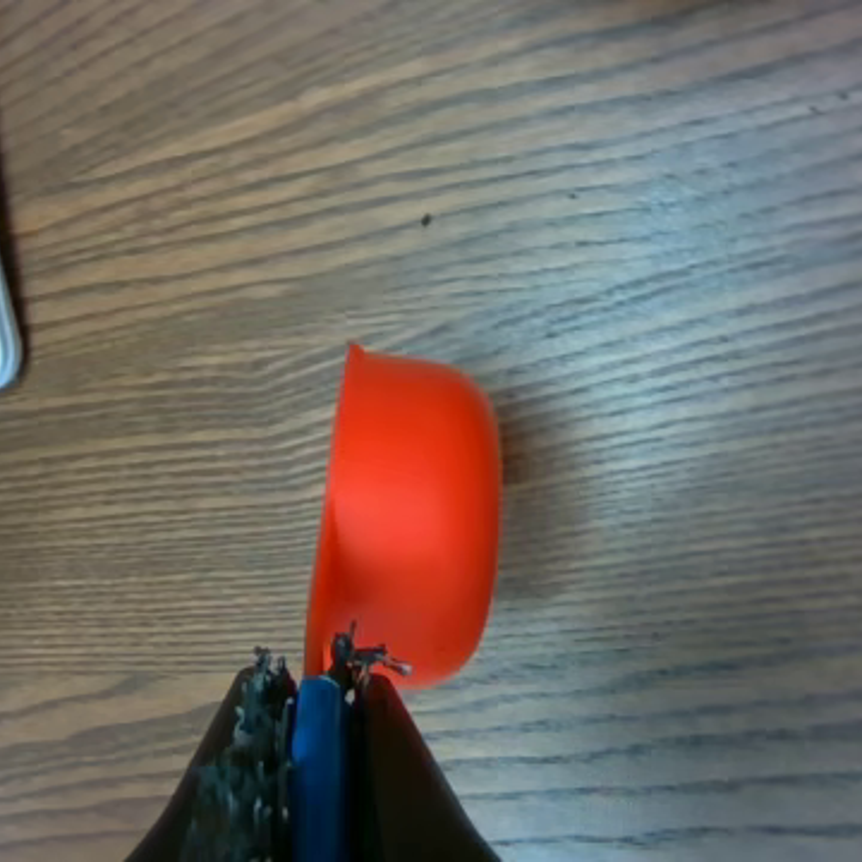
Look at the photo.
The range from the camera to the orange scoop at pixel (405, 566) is 0.120 metres.
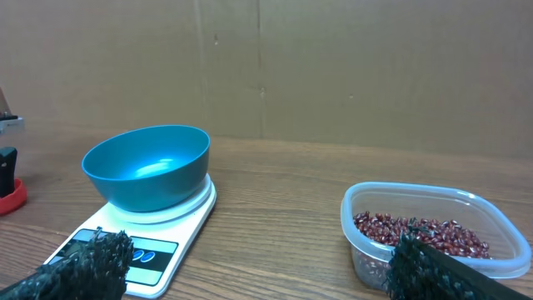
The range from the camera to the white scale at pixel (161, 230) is 0.339 metres.
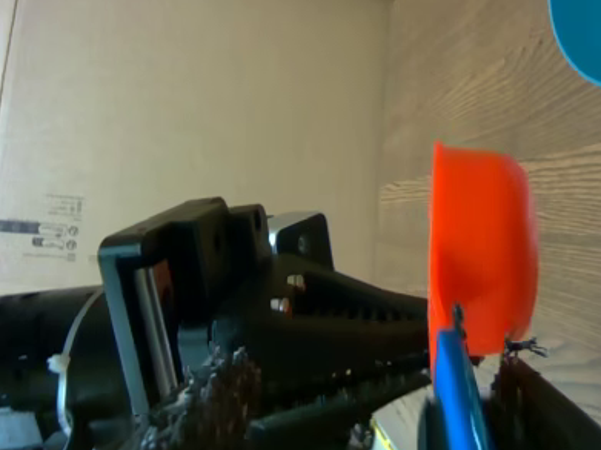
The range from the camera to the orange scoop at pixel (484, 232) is 0.122 metres.
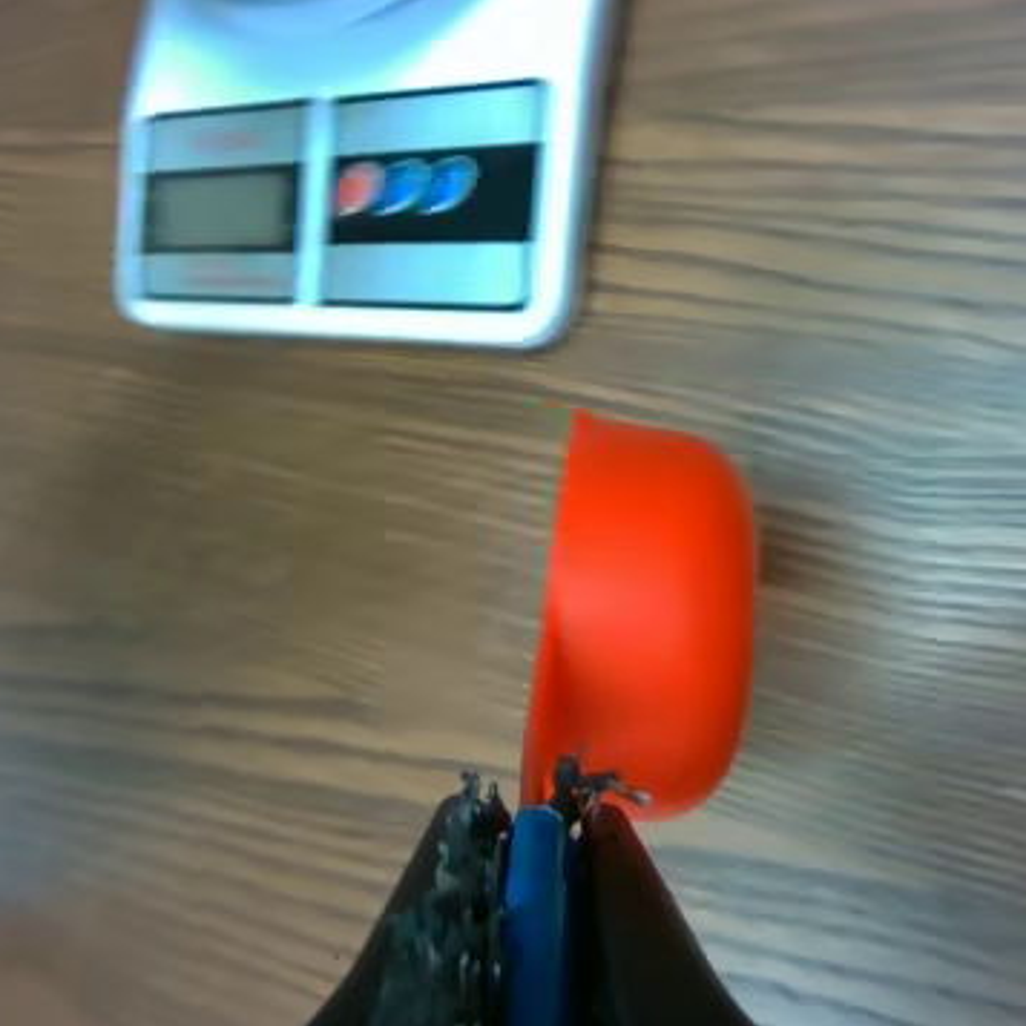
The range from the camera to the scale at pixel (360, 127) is 0.246 metres.
